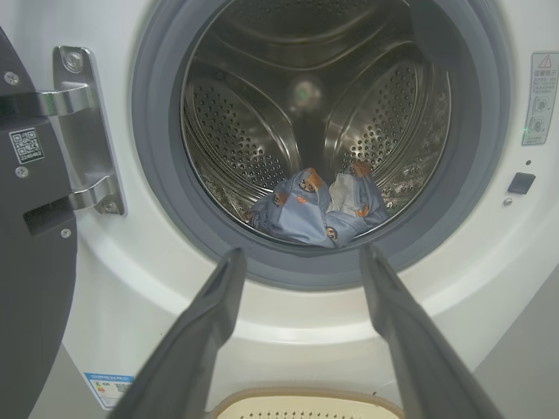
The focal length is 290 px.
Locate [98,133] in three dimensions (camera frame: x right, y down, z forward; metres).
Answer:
(-0.137, -0.058, 0.227)

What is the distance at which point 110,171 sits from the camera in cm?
24.6

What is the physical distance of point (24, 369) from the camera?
223 mm

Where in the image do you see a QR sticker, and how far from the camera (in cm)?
(27, 145), 18.3 cm

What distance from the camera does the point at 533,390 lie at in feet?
1.636

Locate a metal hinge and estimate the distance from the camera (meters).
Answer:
[86,127], 0.220 meters

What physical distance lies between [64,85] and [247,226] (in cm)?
21.4

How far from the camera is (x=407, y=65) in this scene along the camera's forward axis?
1.468ft

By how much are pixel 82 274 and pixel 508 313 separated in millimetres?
486

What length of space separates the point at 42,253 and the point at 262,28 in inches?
16.18

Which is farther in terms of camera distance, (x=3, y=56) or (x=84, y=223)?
(x=84, y=223)

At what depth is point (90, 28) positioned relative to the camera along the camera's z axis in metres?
0.193

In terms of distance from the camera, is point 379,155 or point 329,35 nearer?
point 329,35

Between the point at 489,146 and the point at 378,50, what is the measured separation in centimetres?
29.2

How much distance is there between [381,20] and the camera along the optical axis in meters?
0.398

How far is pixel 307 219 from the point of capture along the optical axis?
33.4 cm

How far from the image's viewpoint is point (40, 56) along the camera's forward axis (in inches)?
7.64

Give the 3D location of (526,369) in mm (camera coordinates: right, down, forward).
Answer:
(522, 343, 538)

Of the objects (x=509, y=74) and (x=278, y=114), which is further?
(x=278, y=114)
